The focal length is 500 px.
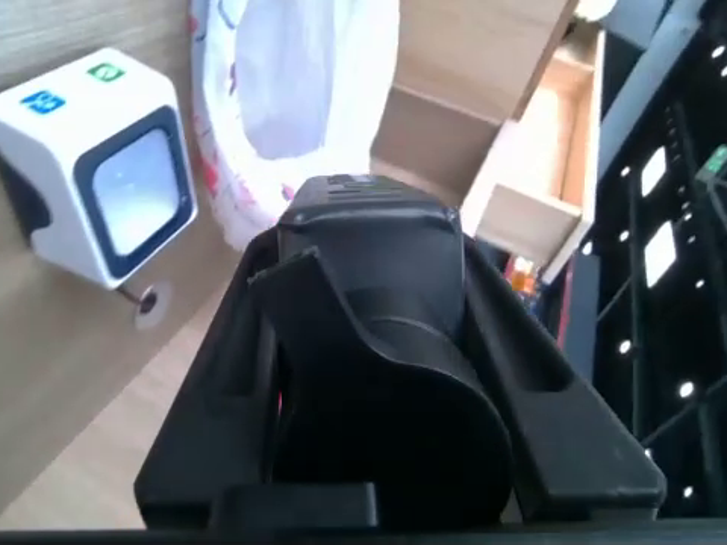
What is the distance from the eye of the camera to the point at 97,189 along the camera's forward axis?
0.268 meters

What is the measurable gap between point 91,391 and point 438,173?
682 mm

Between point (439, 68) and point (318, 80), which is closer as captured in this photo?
point (318, 80)

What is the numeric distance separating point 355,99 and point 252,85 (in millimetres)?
111

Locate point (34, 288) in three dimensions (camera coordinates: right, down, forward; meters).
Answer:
(-0.242, 0.012, 0.340)

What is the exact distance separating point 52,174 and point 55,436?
0.311m

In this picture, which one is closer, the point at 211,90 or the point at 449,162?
the point at 211,90

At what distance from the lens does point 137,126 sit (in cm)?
27.7

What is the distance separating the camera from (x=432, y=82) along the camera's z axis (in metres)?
0.864

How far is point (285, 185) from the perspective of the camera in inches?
17.94

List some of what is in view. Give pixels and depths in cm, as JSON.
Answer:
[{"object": "scanner", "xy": [100, 180], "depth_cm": 26.8}]

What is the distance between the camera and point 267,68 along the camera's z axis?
0.500 meters

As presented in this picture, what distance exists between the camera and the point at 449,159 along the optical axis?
2.966 ft

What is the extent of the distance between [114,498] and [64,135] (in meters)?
0.346

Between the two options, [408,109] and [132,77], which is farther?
[408,109]

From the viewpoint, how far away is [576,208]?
0.923m

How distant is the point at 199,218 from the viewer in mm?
513

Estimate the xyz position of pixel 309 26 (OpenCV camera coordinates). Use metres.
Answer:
(-0.056, -0.255, 0.505)
